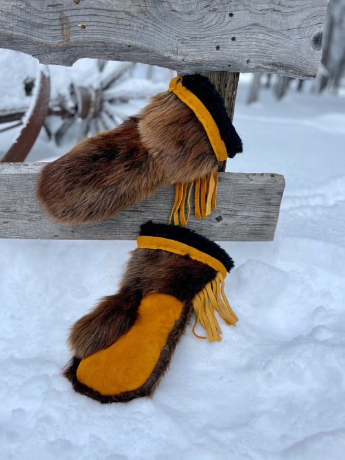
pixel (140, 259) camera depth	85.5 cm.
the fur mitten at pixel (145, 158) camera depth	79.2 cm.
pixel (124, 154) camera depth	79.1 cm.
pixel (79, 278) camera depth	94.0 cm.
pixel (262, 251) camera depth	100.7 cm.
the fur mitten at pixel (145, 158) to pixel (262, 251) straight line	35.3 cm.
